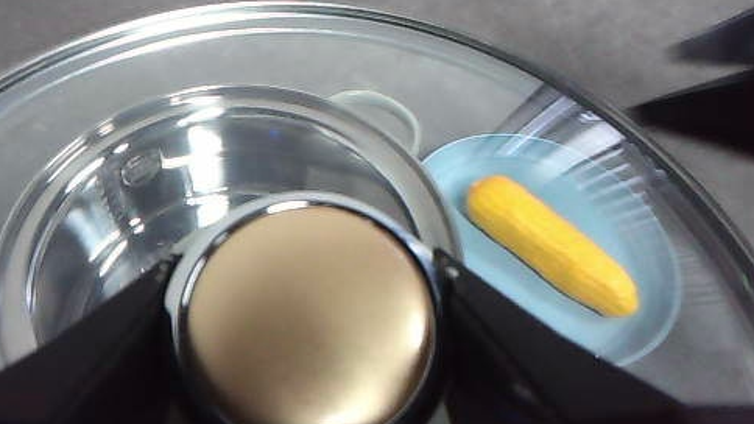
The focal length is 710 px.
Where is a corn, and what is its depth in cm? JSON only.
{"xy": [552, 245], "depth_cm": 49.5}
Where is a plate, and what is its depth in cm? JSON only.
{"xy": [482, 166], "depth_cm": 56.9}
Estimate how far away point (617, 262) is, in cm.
51.5
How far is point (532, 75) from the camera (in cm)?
22.2
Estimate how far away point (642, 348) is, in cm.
46.2
